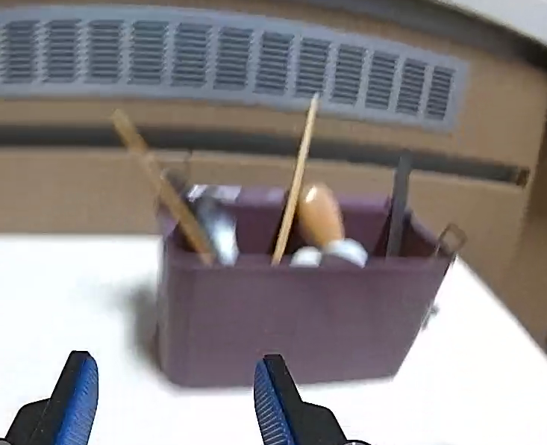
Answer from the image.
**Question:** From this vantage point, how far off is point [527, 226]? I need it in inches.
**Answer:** I'd estimate 22.9 in.

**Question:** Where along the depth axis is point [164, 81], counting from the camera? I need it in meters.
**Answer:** Close to 0.382 m.

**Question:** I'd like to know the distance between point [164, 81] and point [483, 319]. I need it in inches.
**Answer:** That's roughly 14.9 in.

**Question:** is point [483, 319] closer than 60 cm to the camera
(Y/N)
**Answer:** Y

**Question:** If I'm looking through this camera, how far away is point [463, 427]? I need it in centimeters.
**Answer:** Somewhere near 28.9 cm.

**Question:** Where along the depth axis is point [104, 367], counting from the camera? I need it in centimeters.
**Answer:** Roughly 28.2 cm.

